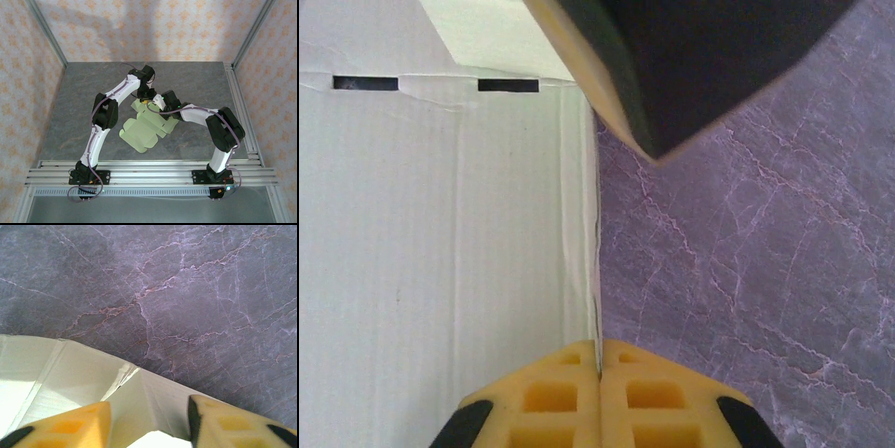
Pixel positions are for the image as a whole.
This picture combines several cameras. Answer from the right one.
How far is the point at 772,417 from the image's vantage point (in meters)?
0.144

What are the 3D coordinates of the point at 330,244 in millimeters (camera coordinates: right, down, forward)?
(-85, 8, 113)

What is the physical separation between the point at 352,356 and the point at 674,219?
0.388ft

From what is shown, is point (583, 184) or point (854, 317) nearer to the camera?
point (583, 184)

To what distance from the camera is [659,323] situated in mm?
137

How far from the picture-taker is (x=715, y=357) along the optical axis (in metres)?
0.141

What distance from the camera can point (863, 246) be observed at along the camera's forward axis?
0.169 meters

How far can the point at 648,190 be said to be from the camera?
0.143m

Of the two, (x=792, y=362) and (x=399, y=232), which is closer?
(x=399, y=232)

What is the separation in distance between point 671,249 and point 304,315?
4.82 inches

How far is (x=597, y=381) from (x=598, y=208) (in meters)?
0.075

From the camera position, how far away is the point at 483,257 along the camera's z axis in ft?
0.399

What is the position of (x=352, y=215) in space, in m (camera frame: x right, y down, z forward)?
(-0.079, -0.002, 0.115)

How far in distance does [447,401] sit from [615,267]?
7.0 cm

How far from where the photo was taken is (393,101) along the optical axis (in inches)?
4.82

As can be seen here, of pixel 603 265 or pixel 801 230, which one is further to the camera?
pixel 801 230

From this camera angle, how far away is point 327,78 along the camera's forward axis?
119 millimetres
